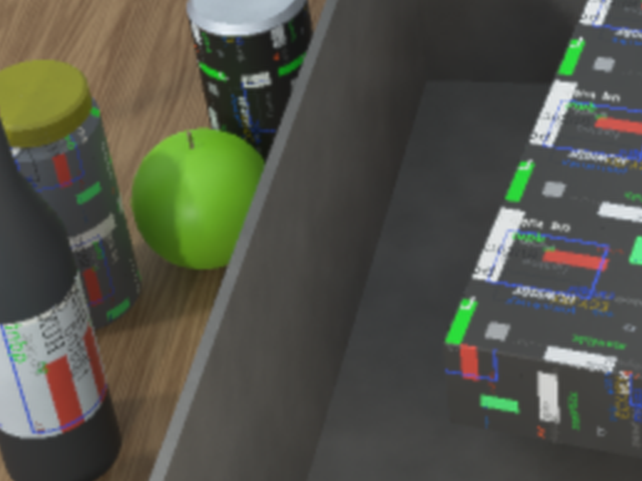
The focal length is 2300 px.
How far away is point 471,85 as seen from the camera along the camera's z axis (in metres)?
1.362

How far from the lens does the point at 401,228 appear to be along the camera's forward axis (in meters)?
1.272

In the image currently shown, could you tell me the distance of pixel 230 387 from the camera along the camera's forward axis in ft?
3.281

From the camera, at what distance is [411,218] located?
127.8 cm

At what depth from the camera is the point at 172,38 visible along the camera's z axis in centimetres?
144.4

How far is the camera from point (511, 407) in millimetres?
1040

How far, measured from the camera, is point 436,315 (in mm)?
1215
